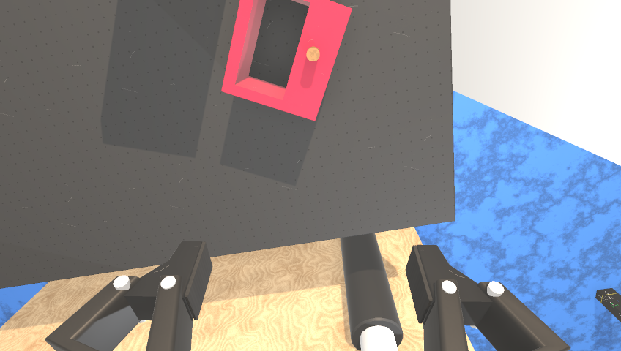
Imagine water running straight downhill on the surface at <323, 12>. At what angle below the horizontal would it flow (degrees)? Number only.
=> 0
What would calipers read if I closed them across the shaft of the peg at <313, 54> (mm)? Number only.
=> 13
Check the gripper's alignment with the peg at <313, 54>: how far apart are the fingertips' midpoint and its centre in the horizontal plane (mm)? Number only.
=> 58
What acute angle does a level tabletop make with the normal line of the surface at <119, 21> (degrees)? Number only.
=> 90
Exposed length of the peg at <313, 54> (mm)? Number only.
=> 19
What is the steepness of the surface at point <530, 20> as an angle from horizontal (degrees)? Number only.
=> 90
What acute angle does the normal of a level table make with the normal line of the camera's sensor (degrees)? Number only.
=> 24
